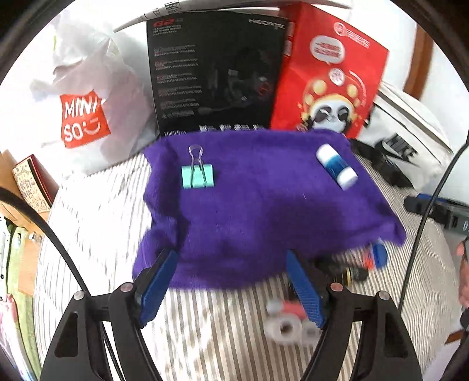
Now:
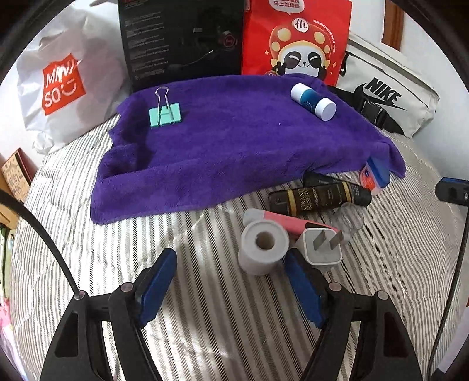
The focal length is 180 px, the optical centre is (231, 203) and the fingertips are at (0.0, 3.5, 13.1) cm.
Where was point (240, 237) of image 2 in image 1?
[266, 319]
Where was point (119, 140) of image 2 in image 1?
[159, 217]
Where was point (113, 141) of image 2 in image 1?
[152, 215]
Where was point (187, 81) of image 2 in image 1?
[219, 132]
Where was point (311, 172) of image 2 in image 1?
[324, 254]
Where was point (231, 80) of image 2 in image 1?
[262, 135]
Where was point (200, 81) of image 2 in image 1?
[232, 135]
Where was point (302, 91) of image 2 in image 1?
[328, 157]
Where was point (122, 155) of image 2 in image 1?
[162, 234]
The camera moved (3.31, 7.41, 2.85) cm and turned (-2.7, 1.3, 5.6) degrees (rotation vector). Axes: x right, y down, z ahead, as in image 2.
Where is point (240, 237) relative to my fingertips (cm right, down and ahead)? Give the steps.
In image 1: (266, 319)
Lens distortion: too large to triangulate
Depth ≈ 13.3 cm
Right of the camera = (x − centre x) × depth / focal length = (240 − 231) × 13.3 / 180 = 0.7 cm
Down from the camera = (y − centre y) × depth / focal length = (237 − 203) × 13.3 / 180 = 2.5 cm
From the fingertips = (right, down, depth) − fingertips = (0.7, 2.5, 13.3) − (0.0, 3.5, 13.1) = (0.7, -1.0, 0.2) cm
Would closing now pinch that exact spot? yes
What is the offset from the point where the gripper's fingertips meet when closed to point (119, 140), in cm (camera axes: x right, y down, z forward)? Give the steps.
In image 1: (159, 217)
Lens distortion: too large to triangulate
Depth ≈ 14.6 cm
Right of the camera ≈ -11.2 cm
Down from the camera ≈ -6.3 cm
From the fingertips = (right, down, depth) − fingertips = (-11.2, -6.3, 14.6) − (0.0, 3.5, 13.1) = (-11.2, -9.8, 1.5) cm
Would closing now pinch that exact spot? no
